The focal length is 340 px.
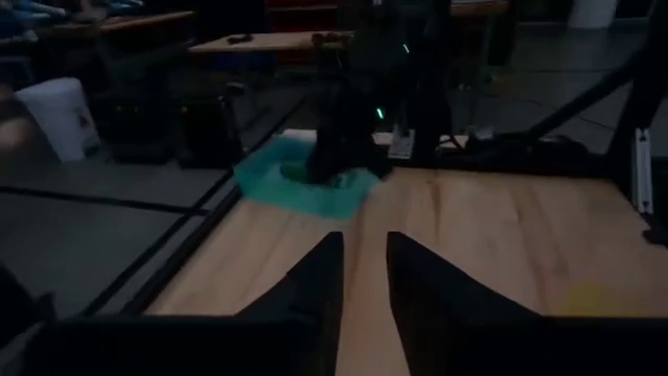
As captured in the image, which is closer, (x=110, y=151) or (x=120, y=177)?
(x=120, y=177)

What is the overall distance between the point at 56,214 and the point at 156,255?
1.031 meters

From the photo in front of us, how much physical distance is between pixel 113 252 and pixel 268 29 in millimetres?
3086

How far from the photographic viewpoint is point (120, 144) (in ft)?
9.503

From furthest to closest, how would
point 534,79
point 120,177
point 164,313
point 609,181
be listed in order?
point 534,79, point 120,177, point 609,181, point 164,313

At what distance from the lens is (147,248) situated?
6.386 feet

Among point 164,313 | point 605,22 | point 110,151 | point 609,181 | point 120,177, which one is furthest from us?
point 605,22

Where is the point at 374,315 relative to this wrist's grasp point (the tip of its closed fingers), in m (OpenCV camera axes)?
(0.039, 0.144, 0.332)

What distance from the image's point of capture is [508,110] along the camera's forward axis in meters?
3.180

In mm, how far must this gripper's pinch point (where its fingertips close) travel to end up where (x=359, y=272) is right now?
412

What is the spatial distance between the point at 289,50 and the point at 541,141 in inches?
97.92

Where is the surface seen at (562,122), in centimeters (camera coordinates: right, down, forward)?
(42.7, -13.0, 63.3)

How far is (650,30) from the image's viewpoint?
0.538m

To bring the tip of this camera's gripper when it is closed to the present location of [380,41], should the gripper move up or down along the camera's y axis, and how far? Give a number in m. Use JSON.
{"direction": "up", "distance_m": 0.179}

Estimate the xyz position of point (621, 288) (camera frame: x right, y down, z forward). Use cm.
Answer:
(38.3, 13.0, 44.8)

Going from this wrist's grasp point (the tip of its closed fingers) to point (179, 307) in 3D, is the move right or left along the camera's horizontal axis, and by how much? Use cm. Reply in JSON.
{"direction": "left", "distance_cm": 23.2}

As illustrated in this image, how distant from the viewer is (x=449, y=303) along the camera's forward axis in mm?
63

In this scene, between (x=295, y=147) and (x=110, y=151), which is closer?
(x=295, y=147)

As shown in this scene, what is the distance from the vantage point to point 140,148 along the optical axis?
2.869 meters

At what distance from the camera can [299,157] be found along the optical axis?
2.617 ft

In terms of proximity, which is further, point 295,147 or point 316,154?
point 295,147

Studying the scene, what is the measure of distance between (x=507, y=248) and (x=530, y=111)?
3.119 meters

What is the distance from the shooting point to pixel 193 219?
2.150 m

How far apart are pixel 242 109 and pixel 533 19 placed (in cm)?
428.6

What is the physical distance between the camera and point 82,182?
2.685 m

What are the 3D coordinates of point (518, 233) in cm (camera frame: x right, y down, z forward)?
(30.1, 6.9, 55.7)

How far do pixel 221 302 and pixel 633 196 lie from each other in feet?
2.386
